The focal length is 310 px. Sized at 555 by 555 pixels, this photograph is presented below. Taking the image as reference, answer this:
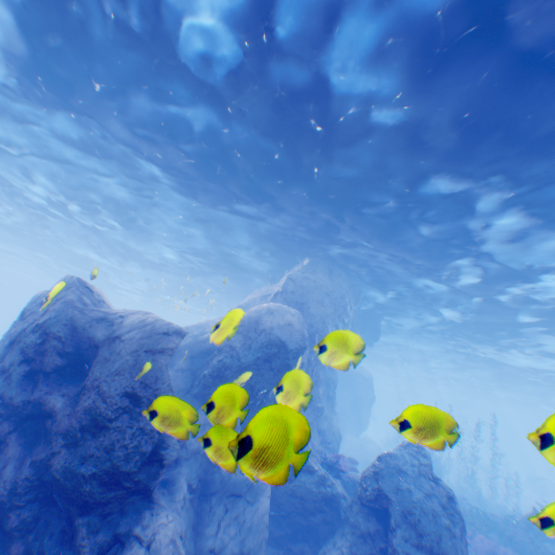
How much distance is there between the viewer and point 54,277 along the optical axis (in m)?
48.4

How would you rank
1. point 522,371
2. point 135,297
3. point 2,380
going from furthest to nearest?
point 135,297, point 522,371, point 2,380

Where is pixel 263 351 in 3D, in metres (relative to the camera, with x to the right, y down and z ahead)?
(-0.46, 2.38, 9.82)

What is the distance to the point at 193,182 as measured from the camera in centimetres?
1301

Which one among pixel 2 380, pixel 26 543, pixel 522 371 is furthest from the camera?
pixel 522 371

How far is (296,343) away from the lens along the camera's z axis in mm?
10578

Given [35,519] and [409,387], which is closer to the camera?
[35,519]

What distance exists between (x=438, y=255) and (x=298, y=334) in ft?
24.9

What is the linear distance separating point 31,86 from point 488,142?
14.1 m

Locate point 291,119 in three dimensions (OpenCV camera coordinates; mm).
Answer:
(383, -4531, 8772)

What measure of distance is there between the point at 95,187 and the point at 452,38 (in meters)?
16.1

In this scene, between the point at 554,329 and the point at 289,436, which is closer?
the point at 289,436

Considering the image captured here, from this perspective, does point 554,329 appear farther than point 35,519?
Yes

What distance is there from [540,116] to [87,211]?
71.0 feet

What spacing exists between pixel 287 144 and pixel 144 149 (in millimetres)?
5877

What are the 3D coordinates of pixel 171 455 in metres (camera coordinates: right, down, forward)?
(-2.15, 3.61, 6.13)

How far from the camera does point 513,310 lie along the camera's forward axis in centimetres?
1704

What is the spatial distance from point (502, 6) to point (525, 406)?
5947cm

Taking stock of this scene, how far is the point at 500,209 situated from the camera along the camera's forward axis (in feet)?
33.2

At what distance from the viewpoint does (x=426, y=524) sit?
7.66 meters

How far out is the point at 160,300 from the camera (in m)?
27.0

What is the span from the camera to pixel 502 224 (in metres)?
10.8

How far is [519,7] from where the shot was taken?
17.9ft
